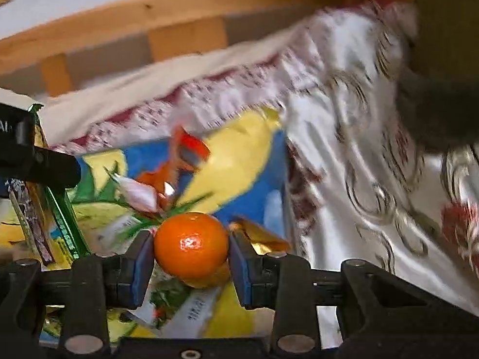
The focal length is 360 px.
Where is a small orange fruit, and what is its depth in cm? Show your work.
Position in the image: (190, 241)
Edge pixels: (175, 276), (207, 214)
Apparent size = sqrt((207 - 175)^2 + (276 - 214)^2) = 70 px
True size: about 2.7 cm
Distance from the camera = focal length * true size / apparent size = 360 * 2.7 / 70 = 13.9 cm
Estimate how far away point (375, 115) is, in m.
0.297
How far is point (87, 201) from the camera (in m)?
0.401
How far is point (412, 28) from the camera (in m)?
0.309
